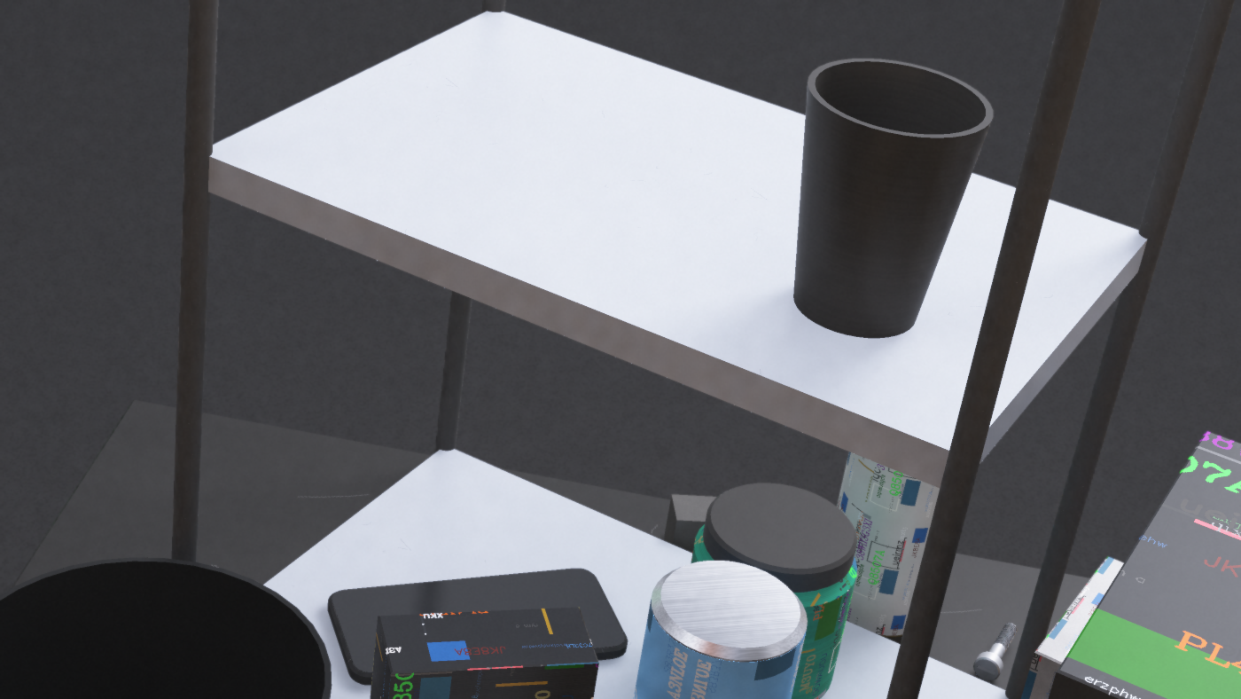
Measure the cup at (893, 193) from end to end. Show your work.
True span ~ 11.4 cm
Endpoints: (884, 337), (902, 62)
Apparent span = sqrt((902 - 884)**2 + (337 - 62)**2) = 276 px
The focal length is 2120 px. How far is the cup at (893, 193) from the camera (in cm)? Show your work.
Depth = focal length * true span / apparent span = 2120 * 11.4 / 276 = 87.6 cm
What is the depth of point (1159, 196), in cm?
97.9
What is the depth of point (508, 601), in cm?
113.3
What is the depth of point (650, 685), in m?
0.991
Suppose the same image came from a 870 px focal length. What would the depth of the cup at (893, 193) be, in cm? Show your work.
Depth = focal length * true span / apparent span = 870 * 11.4 / 276 = 35.9 cm
